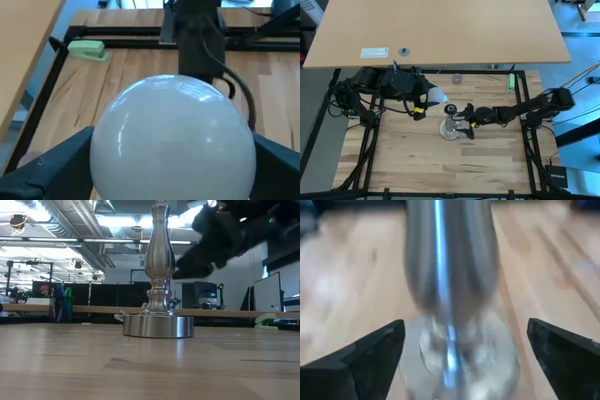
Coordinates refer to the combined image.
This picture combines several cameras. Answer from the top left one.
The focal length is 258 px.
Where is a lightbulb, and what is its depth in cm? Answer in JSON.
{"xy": [174, 151], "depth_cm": 7.7}
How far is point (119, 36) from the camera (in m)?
0.785
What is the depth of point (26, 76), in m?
0.667
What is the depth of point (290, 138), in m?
0.538
